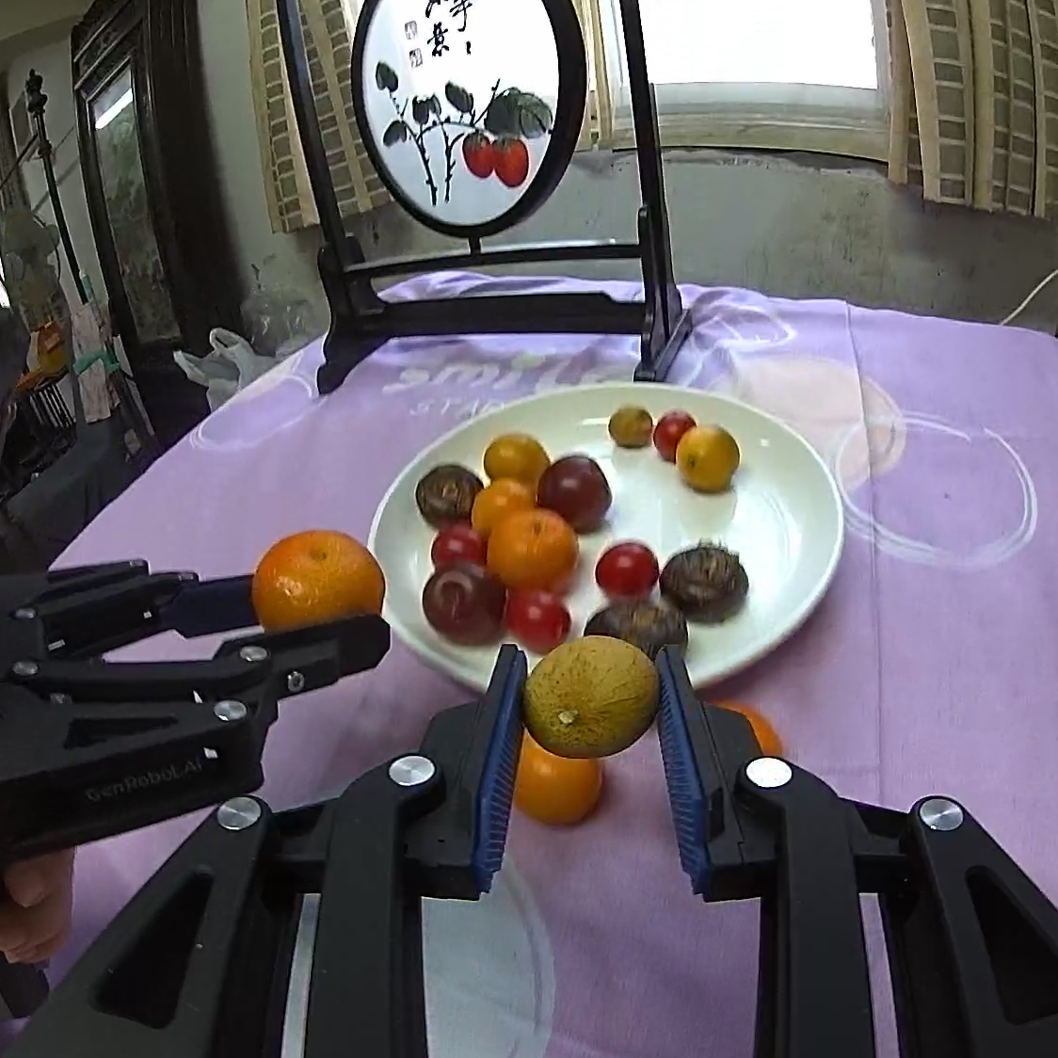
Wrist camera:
The small yellow fruit at (706, 455) is roughly 37 mm across.
In the depth comparison of the orange at (318, 573) and the round painting, the closer one is the orange.
From the viewpoint of this photo, the white plate is 316 mm away.
